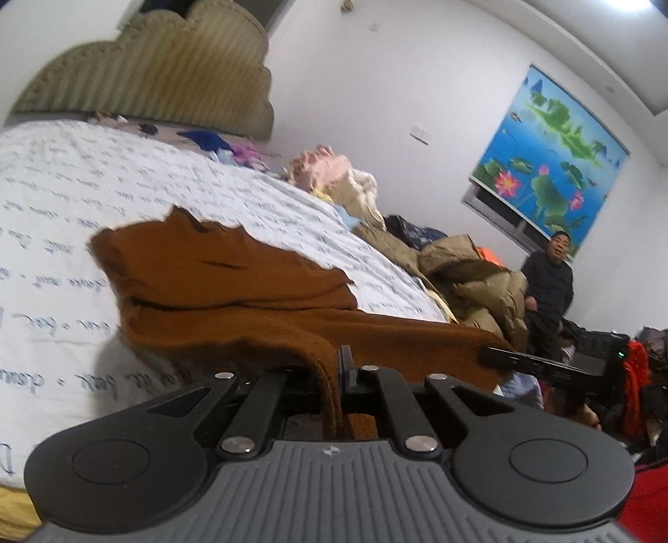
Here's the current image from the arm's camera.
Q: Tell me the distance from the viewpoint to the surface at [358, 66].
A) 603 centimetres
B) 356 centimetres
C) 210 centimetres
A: C
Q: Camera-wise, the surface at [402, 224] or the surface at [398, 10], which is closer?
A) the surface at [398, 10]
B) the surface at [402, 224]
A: B
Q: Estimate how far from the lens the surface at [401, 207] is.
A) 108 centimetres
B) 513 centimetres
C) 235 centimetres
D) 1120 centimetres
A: C
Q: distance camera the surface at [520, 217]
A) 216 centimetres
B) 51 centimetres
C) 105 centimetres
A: A
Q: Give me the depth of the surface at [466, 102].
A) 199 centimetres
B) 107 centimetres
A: A
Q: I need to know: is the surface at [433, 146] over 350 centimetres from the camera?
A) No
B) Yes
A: A
